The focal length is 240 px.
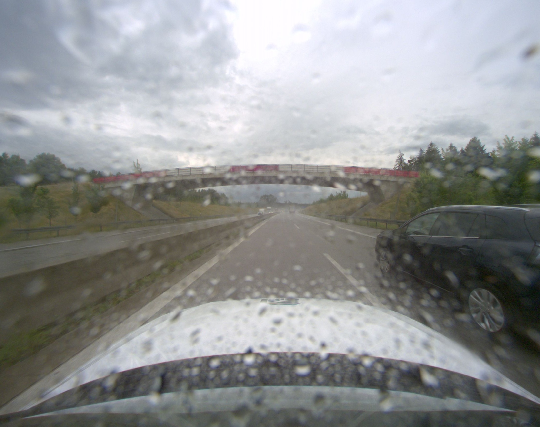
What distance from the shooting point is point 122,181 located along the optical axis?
3753 cm

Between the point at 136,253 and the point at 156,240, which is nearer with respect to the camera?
the point at 136,253

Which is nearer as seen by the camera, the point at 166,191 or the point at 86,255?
the point at 86,255

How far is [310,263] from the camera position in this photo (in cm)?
672

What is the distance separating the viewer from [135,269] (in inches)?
208

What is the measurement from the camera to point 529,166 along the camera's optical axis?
11.4 m

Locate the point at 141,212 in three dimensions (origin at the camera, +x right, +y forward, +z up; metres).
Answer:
(-20.42, 38.17, 0.14)

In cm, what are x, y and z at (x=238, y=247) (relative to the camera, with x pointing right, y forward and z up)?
(-131, 1007, -141)

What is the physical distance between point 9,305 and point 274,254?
610 cm

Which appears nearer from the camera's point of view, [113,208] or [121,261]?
[121,261]

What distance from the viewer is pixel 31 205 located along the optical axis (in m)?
18.6

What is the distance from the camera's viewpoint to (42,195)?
70.1ft

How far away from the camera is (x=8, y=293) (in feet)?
9.74

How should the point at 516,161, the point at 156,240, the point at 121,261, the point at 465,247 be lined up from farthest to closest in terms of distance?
the point at 516,161
the point at 156,240
the point at 121,261
the point at 465,247

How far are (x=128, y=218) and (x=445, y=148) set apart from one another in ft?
115

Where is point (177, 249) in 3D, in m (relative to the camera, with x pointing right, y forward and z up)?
(-2.94, 7.64, -1.12)

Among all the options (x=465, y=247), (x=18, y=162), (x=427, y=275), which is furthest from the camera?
(x=18, y=162)

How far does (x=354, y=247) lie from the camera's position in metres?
9.35

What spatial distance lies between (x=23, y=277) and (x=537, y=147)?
1736 centimetres

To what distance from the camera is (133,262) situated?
5356 millimetres

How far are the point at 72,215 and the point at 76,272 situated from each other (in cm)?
3034

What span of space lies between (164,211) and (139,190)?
763 centimetres

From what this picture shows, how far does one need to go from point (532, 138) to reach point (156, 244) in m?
17.3
